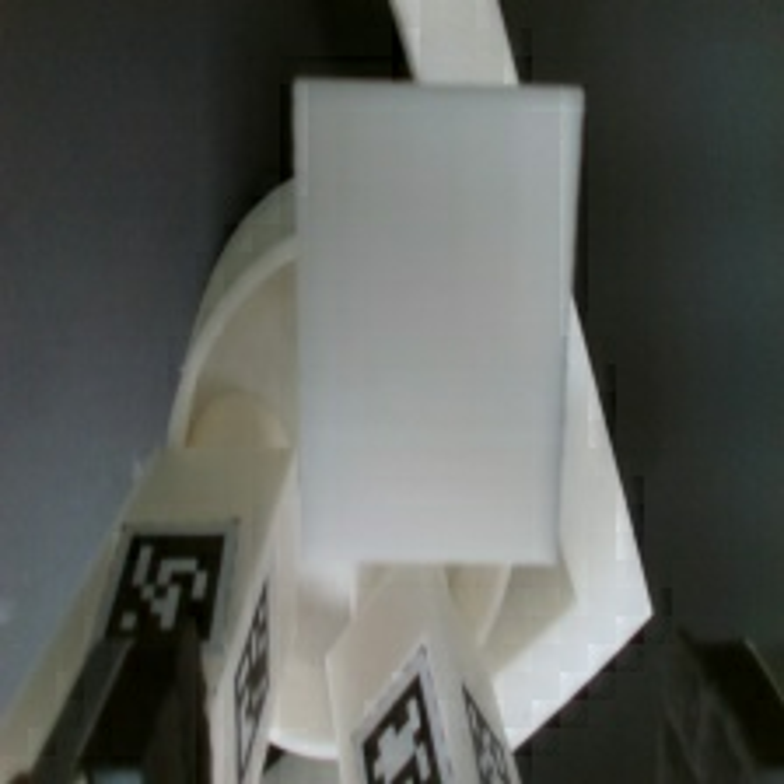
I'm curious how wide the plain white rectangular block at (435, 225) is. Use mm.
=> 34 millimeters.
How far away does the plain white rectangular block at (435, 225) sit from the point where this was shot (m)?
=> 0.068 meters.
